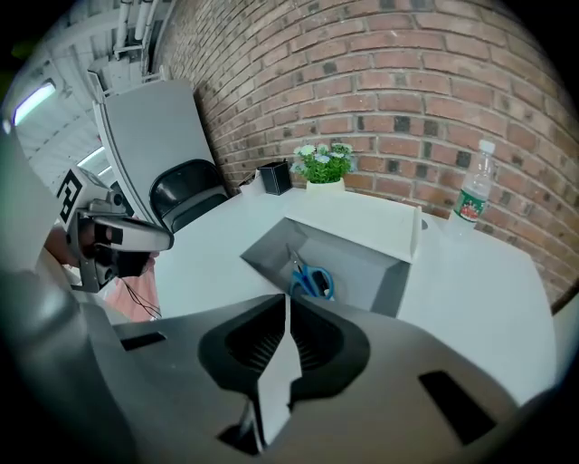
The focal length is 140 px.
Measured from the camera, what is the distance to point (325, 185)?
36.0 centimetres

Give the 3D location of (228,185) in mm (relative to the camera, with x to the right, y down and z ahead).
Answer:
(-482, -339, 968)

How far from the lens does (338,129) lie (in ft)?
1.137

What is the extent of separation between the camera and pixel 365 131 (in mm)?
307

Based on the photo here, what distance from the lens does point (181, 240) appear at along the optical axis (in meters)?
0.419

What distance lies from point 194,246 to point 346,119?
1.941 ft

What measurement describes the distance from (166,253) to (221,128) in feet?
2.383

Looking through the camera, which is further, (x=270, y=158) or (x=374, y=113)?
(x=270, y=158)

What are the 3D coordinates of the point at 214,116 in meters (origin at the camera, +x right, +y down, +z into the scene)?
(-0.454, -0.671, 0.611)

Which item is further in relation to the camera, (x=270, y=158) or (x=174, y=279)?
(x=270, y=158)

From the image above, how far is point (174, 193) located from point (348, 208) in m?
0.816

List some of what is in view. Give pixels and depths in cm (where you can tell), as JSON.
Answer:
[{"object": "open white box", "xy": [362, 227], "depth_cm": 20.6}, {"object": "water bottle", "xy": [472, 185]}, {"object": "potted plant", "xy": [323, 162], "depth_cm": 31.0}, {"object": "black chair", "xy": [186, 195], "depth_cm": 63.6}]

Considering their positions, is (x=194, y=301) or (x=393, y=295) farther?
(x=194, y=301)

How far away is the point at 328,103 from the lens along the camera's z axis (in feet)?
1.022

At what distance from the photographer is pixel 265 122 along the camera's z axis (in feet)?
1.554

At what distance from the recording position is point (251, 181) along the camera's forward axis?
0.614m

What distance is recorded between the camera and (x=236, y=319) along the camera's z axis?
6.4 cm

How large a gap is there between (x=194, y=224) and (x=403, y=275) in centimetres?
65.6
